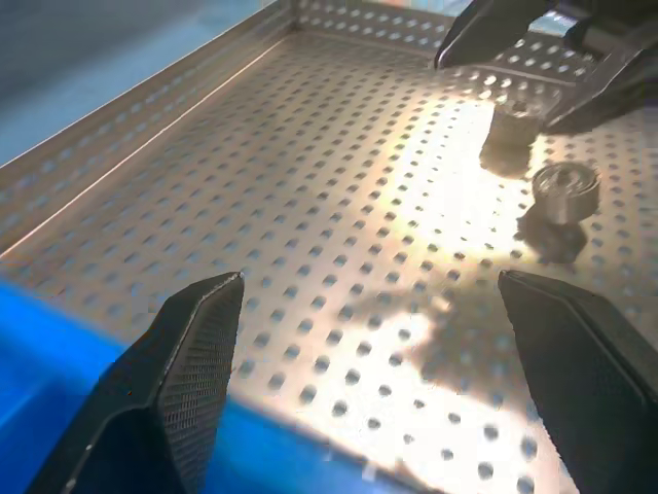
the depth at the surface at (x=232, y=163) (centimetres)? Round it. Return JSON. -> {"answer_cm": 29}
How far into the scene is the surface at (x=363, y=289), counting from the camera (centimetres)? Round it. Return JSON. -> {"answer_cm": 22}
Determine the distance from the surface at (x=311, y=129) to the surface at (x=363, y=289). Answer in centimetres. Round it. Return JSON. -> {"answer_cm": 16}
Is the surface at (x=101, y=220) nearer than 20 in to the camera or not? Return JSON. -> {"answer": true}
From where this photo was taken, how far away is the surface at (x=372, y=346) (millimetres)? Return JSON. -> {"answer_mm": 194}
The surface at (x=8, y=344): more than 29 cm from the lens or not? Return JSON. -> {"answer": false}
